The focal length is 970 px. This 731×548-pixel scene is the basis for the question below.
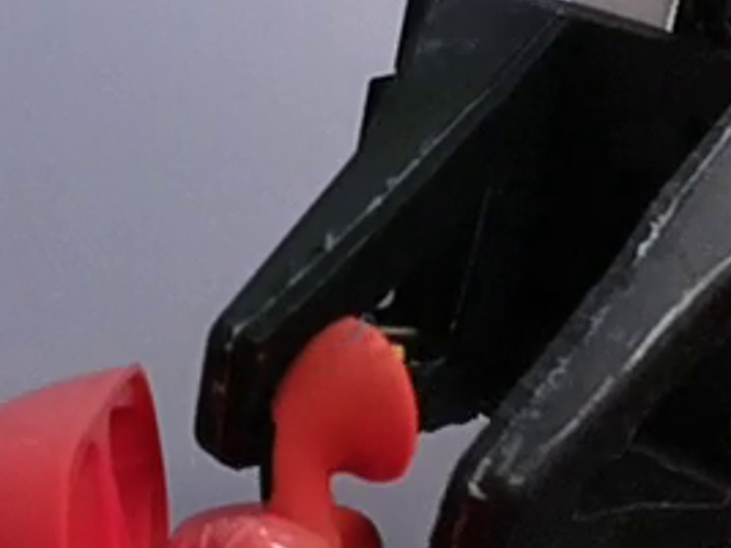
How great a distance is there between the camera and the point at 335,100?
29.80 inches

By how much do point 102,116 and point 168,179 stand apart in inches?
3.19

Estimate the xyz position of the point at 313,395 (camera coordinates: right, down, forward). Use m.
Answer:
(-0.004, 0.011, 0.083)

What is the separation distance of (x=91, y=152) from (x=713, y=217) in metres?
0.77

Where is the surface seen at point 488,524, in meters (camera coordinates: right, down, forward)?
(0.011, 0.021, 0.080)

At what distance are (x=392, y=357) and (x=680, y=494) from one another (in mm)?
67

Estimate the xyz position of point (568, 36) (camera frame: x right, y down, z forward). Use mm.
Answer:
(30, -34, 137)

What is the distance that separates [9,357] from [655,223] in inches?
33.44

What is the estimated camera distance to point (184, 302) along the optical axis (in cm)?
81.5

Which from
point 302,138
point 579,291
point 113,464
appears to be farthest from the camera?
point 302,138

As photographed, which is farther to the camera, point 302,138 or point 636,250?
point 302,138

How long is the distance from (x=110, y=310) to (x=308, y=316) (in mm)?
770

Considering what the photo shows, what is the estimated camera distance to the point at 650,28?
13.6 cm

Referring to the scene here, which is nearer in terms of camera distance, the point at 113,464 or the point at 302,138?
the point at 113,464

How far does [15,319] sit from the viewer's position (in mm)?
853

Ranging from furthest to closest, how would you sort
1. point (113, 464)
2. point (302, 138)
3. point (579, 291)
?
point (302, 138) → point (579, 291) → point (113, 464)

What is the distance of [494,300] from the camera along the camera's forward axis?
0.15 meters

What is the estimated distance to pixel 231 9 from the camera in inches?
29.90

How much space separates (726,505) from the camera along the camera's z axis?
0.446ft

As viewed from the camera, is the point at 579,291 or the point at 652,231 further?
the point at 579,291

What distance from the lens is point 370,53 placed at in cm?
74.5

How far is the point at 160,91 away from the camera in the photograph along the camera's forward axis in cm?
78.5

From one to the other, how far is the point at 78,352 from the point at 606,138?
2.521ft
